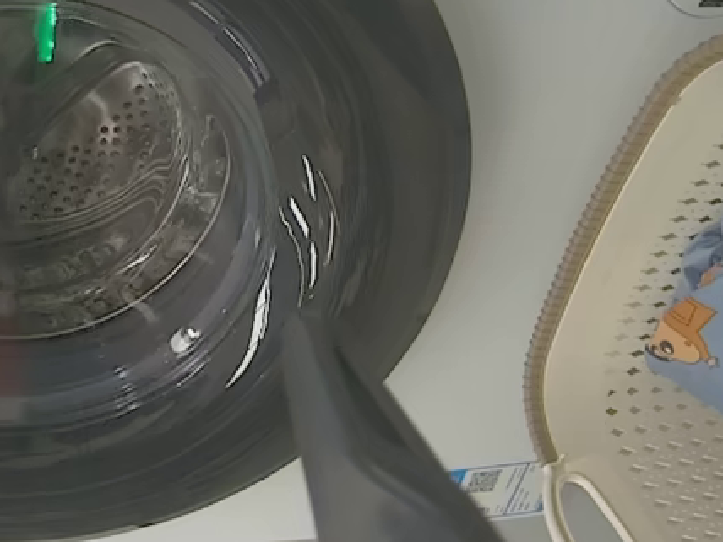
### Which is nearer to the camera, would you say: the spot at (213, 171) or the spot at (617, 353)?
The spot at (213, 171).

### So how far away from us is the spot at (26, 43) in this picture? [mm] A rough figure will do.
Approximately 390 mm.

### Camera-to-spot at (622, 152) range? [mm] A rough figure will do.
Approximately 485 mm.

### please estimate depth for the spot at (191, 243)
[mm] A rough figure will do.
Approximately 502 mm.

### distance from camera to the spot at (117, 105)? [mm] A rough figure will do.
Approximately 443 mm.

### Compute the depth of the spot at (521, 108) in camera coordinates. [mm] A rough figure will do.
Approximately 499 mm.

